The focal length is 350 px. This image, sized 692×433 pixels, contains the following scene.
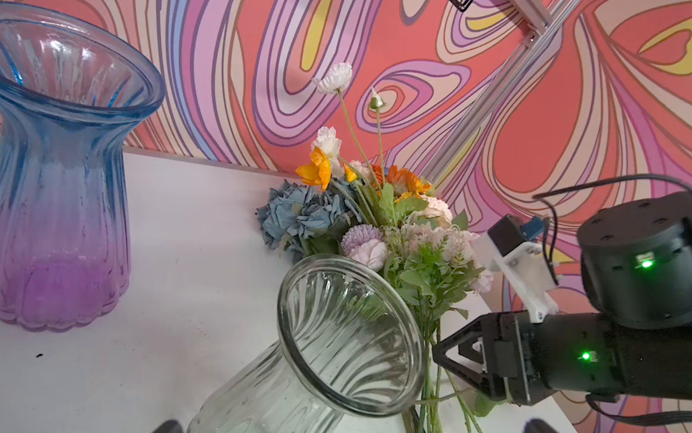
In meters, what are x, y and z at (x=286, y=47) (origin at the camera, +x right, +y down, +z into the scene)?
(-0.091, -0.242, 0.558)

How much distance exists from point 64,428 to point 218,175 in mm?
377

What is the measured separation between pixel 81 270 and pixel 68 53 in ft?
0.487

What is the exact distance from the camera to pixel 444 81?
76.0 cm

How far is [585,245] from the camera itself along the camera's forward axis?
0.724 feet

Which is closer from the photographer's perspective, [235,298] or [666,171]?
[235,298]

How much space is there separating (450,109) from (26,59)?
29.93 inches

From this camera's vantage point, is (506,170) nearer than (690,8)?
No

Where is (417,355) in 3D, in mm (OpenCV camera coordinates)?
(45, 82, 210)

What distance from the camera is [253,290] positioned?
0.448m

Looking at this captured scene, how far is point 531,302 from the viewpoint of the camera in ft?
0.938

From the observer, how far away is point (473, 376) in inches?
11.82

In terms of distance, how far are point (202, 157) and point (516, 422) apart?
2.184ft

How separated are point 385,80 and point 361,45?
0.092 meters

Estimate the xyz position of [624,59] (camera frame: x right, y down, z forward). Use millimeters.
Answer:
(511, -266, 647)

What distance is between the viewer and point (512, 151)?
79.1 centimetres

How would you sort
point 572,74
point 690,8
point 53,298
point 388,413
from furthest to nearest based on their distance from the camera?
point 572,74 → point 690,8 → point 53,298 → point 388,413

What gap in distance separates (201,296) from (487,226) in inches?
26.03

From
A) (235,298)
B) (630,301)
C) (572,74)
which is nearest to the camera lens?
(630,301)

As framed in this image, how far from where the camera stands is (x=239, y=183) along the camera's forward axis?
0.588 m

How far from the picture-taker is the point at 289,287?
185mm

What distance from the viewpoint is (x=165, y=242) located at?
1.409 ft

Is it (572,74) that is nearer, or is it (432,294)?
(432,294)
